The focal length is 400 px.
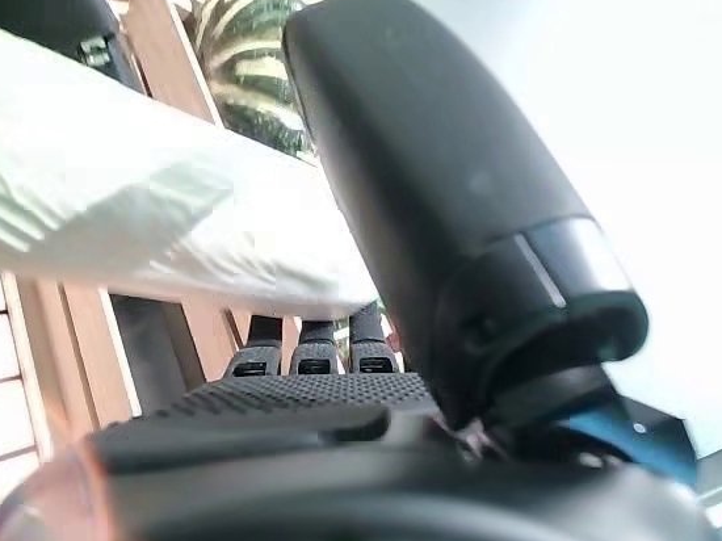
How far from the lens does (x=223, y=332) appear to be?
32.5cm

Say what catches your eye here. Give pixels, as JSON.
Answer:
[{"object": "white stalk", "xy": [137, 209]}]

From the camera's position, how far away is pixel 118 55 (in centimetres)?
18.3

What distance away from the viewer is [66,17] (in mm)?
164

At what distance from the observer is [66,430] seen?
0.373 m

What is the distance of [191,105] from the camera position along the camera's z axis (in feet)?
1.177

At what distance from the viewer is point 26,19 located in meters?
0.160
